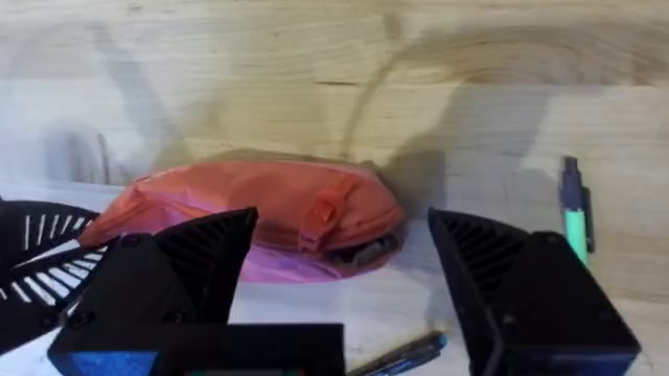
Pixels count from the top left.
How do the black pen located at (402, 354) and the green pen located at (575, 218) compare, which is closer to the camera? Tell me briefly. Answer: The green pen, I think.
Does the camera see the point at (27, 26) at a greater distance than the point at (410, 227)? Reply YES or NO. Answer: YES.
The point at (16, 34) farther than the point at (427, 123) by, in cm? Tell me briefly. Answer: It's 7.3 centimeters farther away.
Where along the depth axis is the point at (4, 133), counting from the camera, in cm? Tell me briefly. Answer: Roughly 36.2 centimeters.
Does the point at (545, 74) appear closer to the camera than the point at (157, 51) in this picture? Reply YES or NO. Answer: YES.
Can you estimate how far the point at (4, 133) is from the green pen located at (575, 218), in cm? Tell me briefly. Answer: That's roughly 48.7 centimeters.
How long would a straight line from the point at (157, 51) to the black pen located at (402, 354) be, in cm? Tell me briefly. Answer: Roughly 30.8 centimeters.
